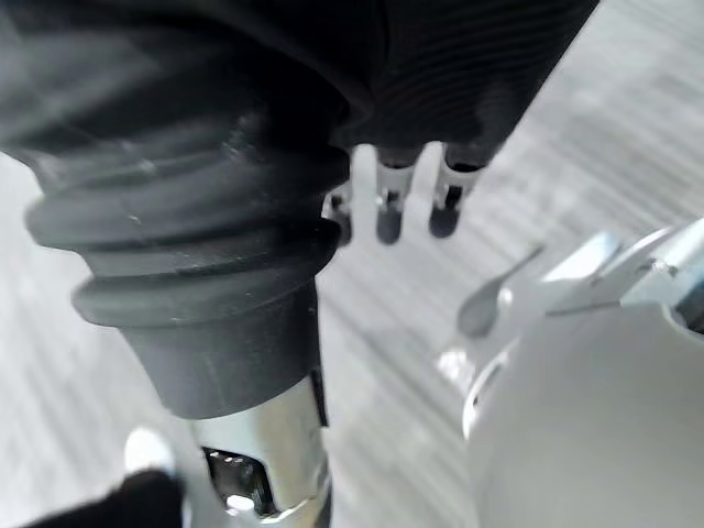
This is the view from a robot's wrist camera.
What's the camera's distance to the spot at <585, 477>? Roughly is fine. From the lens, the spot at <585, 477> is about 16 cm away.
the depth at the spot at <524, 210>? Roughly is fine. The photo places the spot at <524, 210> at a depth of 57 cm.
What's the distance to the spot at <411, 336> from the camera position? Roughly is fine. Measured from the camera, the spot at <411, 336> is 58 cm away.
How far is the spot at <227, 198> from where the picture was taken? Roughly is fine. From the viewpoint of this photo, the spot at <227, 198> is 5 cm away.
